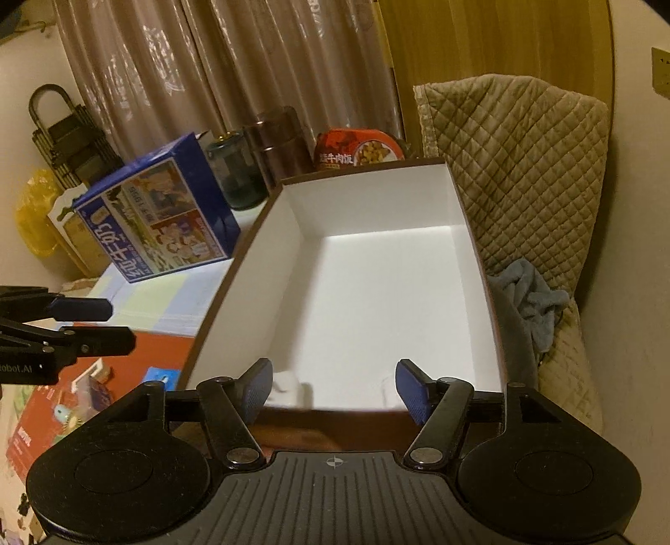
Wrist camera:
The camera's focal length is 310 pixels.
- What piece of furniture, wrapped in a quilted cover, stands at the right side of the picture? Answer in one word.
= Chair
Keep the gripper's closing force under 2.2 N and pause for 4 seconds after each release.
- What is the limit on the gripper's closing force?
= Under 2.2 N
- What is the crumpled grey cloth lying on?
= The quilted, covered chair
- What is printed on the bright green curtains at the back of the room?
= The curtains are not bright green; they are a shiny brownish-pink.
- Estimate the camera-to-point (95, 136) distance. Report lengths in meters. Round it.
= 1.49
